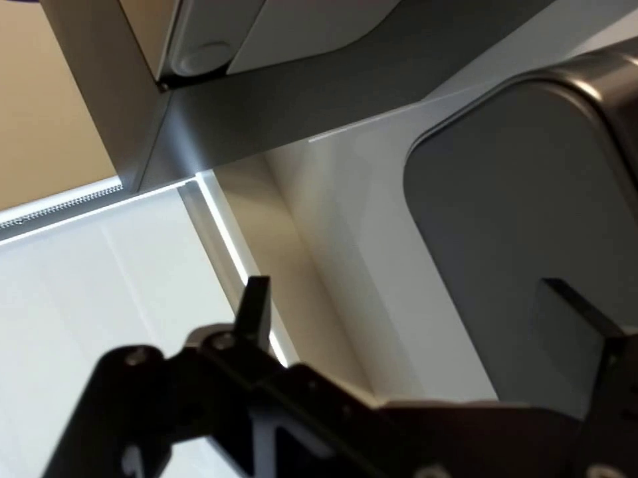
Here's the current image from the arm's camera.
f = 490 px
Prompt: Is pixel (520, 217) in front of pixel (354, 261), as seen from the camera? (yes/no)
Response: Yes.

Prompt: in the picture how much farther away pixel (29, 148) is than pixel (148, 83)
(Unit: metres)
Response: 0.507 m.

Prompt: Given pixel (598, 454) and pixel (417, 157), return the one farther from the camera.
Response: Pixel (417, 157).

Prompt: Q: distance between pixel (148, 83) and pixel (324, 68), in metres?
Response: 0.109 m.

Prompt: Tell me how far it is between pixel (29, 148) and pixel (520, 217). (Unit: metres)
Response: 0.767 m.

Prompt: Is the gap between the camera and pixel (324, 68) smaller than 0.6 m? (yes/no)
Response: Yes.

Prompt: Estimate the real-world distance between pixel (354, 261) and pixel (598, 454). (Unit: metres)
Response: 0.716 m.

